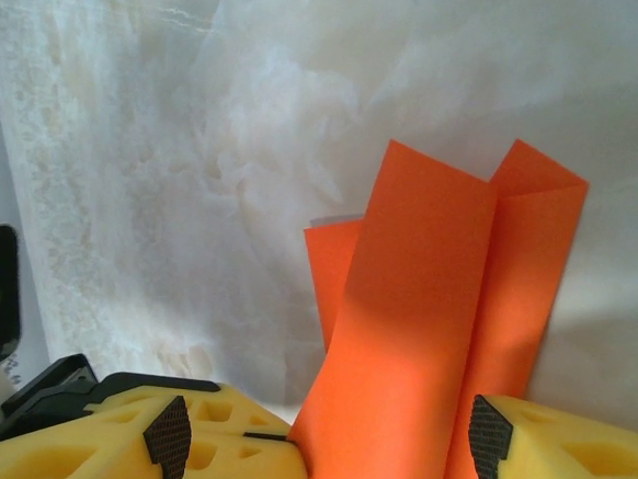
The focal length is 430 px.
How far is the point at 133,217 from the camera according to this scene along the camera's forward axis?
264 millimetres

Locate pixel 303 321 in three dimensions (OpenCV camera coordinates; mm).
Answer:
(-6, 29, 151)

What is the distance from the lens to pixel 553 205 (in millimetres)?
83

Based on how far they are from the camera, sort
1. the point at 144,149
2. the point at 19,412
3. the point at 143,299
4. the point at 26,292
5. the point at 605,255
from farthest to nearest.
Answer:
the point at 26,292 → the point at 143,299 → the point at 144,149 → the point at 19,412 → the point at 605,255

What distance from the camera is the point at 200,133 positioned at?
7.30 inches

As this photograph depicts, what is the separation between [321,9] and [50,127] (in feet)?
1.176

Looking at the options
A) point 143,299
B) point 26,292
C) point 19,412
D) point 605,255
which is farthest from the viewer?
point 26,292

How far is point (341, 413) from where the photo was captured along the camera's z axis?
0.111 meters

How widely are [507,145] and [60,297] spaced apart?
0.516 metres

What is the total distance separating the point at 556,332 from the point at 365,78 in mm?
77

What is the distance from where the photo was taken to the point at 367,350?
0.102 metres

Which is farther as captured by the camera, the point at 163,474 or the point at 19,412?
the point at 19,412

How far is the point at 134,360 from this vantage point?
31.0cm

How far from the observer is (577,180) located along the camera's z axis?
0.080m

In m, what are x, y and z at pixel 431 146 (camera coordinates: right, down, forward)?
(0.027, -0.022, 0.103)

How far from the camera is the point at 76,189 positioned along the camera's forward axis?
1.165 ft

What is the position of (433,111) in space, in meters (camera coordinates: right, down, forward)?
(0.027, -0.030, 0.101)

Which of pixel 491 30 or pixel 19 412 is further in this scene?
pixel 19 412

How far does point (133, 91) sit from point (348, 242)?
0.563 ft

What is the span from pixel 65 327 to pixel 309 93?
1.583 feet

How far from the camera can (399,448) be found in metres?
0.101

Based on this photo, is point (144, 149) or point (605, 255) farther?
point (144, 149)

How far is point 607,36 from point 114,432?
109 mm
